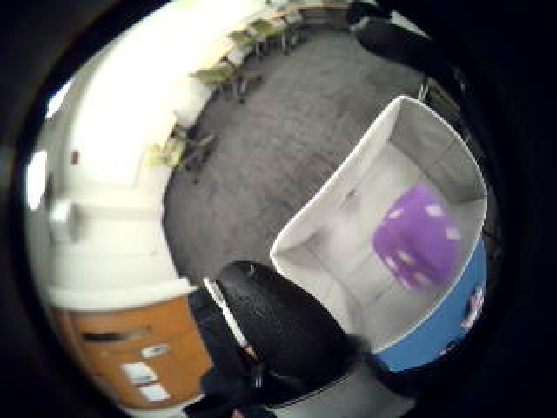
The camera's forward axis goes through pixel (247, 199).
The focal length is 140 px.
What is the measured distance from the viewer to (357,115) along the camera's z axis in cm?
76.5

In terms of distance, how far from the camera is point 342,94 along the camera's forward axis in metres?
0.850

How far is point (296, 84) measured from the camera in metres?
1.159
